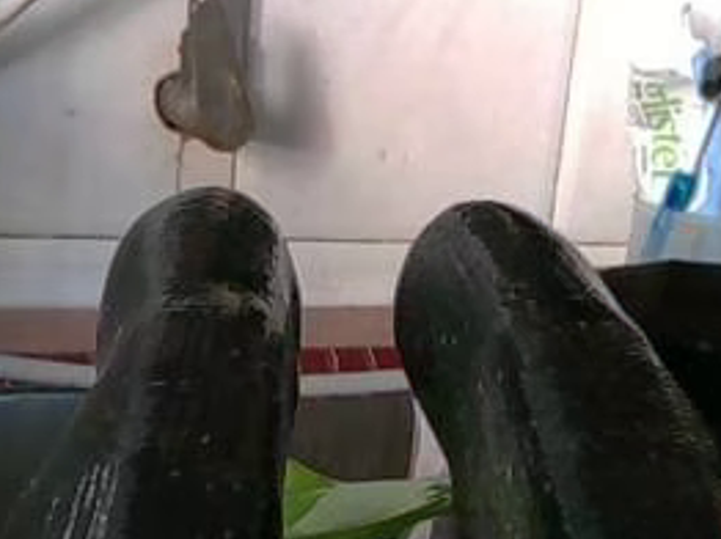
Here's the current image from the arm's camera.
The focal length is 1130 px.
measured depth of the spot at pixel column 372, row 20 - 56.4 centimeters
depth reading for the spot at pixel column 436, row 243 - 10.4 centimeters
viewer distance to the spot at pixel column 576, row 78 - 61.8 centimeters
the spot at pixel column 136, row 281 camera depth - 8.8 centimeters
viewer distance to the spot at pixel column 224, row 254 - 9.0 centimeters
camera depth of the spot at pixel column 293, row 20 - 54.8 centimeters
